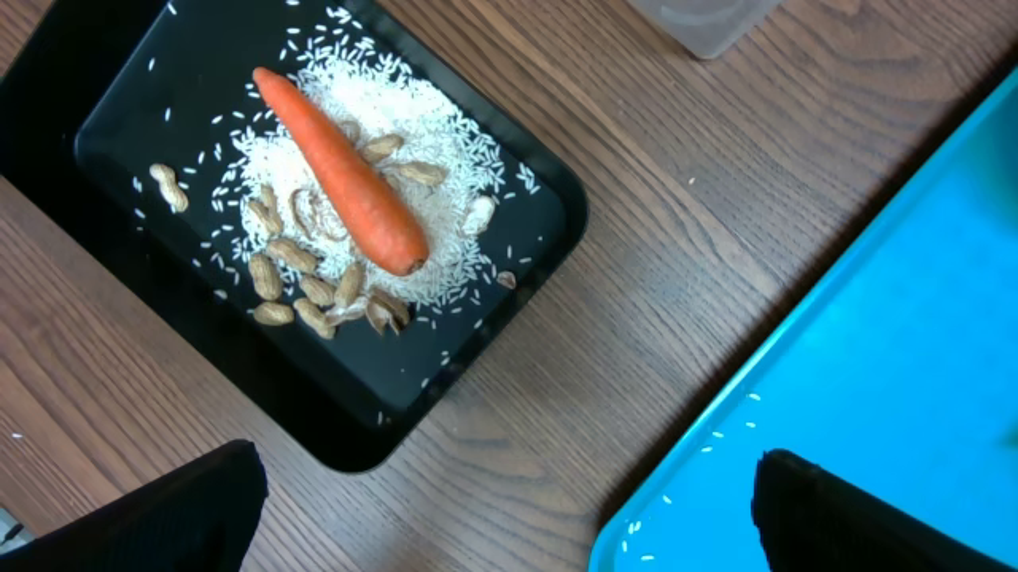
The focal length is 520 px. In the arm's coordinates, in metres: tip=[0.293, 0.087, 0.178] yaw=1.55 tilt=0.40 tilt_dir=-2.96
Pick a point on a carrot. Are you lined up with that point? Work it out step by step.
Carrot: at (387, 232)
Where the gripper would land: (538, 330)
Error right in the picture: about -0.068 m
Error up in the picture: about 0.050 m
Picture right, in the arm's axes = (cos(yaw), sin(yaw)) = (cos(1.55), sin(1.55)) = (0.021, 1.000)
Picture up, in the arm's axes = (-sin(yaw), cos(yaw)) = (-1.000, 0.021)
Move = error right * picture right + error up * picture up = -0.068 * (0.021, 1.000) + 0.050 * (-1.000, 0.021) = (-0.051, -0.067) m
Target = tip + move = (0.293, 0.087) + (-0.051, -0.067) = (0.242, 0.020) m
Distance to move = sqrt((-0.051)^2 + (-0.067)^2) = 0.084 m
Lined up (within 0.02 m)? 0.084 >= 0.02, so no
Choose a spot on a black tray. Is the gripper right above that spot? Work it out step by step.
Black tray: at (86, 134)
Where the gripper would land: (538, 330)
Error right in the picture: about -0.255 m
Error up in the picture: about 0.105 m
Picture right, in the arm's axes = (cos(yaw), sin(yaw)) = (cos(1.55), sin(1.55)) = (0.021, 1.000)
Picture up, in the arm's axes = (-sin(yaw), cos(yaw)) = (-1.000, 0.021)
Move = error right * picture right + error up * picture up = -0.255 * (0.021, 1.000) + 0.105 * (-1.000, 0.021) = (-0.110, -0.253) m
Target = tip + move = (0.293, 0.087) + (-0.110, -0.253) = (0.183, -0.166) m
Distance to move = sqrt((-0.110)^2 + (-0.253)^2) = 0.276 m
Lined up (within 0.02 m)? 0.276 >= 0.02, so no
